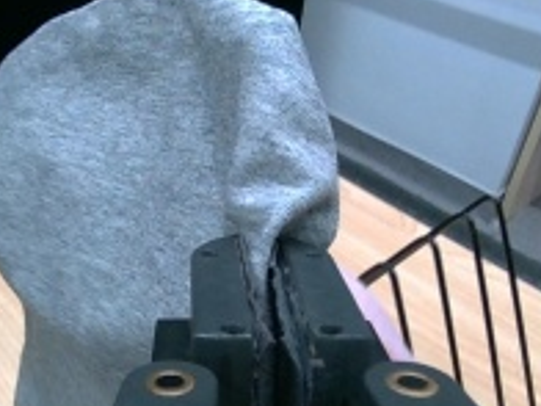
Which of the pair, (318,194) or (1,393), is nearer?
(318,194)

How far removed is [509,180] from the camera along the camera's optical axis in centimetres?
155.5

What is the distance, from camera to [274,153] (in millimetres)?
108

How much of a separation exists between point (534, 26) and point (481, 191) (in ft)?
1.391

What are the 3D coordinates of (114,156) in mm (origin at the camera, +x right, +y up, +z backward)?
(-38, 11, -142)

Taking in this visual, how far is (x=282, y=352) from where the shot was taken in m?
0.087

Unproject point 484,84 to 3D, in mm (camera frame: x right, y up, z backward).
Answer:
(500, 278, -1506)

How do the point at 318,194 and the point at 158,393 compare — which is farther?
the point at 318,194

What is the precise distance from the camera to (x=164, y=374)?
69mm

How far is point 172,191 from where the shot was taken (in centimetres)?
13.0

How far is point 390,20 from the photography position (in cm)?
162.4

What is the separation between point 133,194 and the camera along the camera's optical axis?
0.135m

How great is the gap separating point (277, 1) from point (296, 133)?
1.517 metres

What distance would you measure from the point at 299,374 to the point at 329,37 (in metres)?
1.783

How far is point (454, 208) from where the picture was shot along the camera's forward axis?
1.646 m

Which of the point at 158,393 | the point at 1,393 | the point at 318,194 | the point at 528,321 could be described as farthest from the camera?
the point at 528,321

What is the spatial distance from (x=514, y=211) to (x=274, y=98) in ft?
5.375

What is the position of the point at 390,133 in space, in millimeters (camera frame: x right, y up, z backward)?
(332, 192, -1764)

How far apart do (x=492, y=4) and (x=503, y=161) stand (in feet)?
1.211

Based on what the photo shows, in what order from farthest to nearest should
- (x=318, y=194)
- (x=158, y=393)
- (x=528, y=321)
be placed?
(x=528, y=321) → (x=318, y=194) → (x=158, y=393)

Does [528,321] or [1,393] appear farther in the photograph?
[528,321]

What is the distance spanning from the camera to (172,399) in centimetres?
6.5

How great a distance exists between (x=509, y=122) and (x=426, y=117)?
0.221 metres
